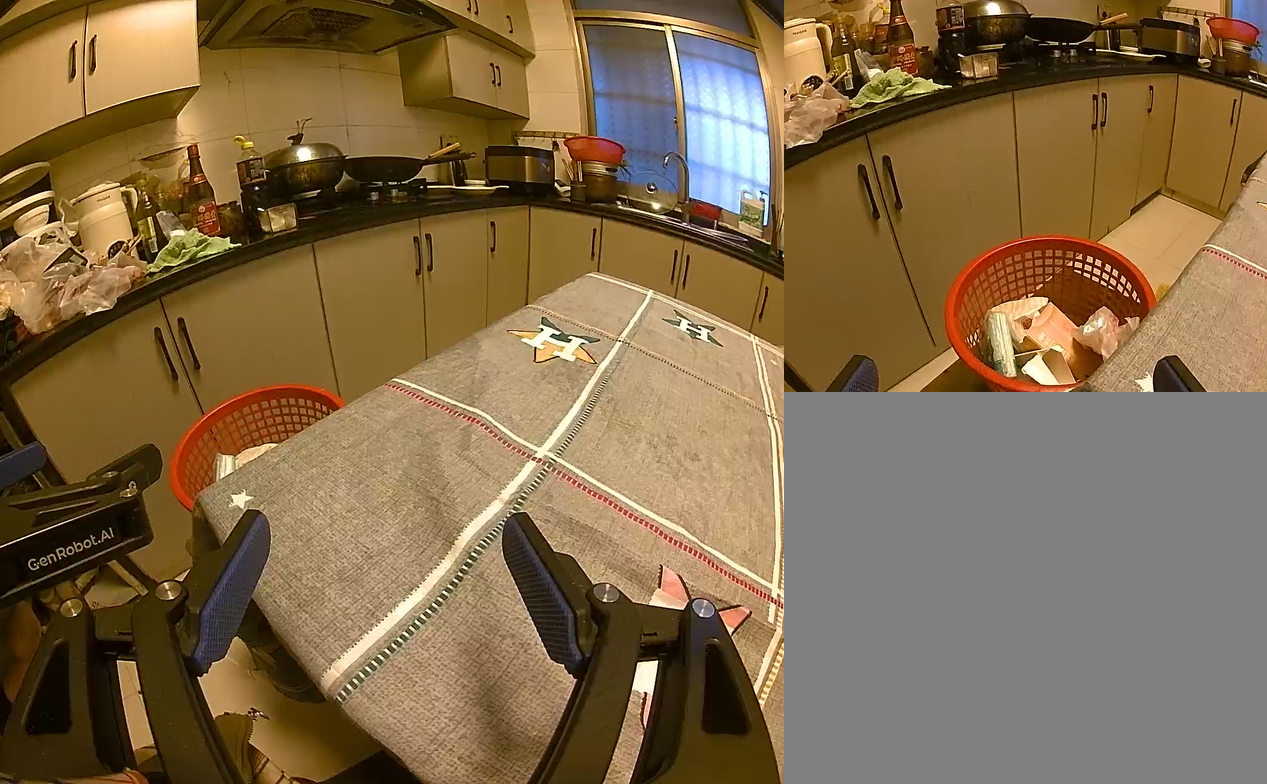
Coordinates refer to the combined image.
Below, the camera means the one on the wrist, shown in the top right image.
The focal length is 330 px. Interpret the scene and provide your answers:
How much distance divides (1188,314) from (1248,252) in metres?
0.117

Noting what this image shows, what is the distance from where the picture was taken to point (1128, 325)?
0.965ft

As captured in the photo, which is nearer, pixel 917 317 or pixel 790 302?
pixel 790 302

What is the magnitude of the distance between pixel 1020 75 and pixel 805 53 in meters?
0.542

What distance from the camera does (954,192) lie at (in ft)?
2.551

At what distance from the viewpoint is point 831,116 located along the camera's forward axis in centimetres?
50.6

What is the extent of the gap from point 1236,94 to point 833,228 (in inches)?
65.37

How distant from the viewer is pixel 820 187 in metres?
0.536

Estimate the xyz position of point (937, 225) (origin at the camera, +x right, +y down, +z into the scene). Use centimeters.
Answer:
(-21.3, 6.7, 76.9)

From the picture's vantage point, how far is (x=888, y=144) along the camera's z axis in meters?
0.618

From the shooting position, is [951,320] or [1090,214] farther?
[1090,214]

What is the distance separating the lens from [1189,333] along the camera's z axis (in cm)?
17.9

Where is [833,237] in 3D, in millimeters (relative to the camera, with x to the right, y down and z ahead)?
(-390, 68, 580)

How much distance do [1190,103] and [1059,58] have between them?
801mm

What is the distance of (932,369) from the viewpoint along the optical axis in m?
0.878

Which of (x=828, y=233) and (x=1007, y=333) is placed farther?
(x=828, y=233)

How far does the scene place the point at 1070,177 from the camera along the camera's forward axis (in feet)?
3.618
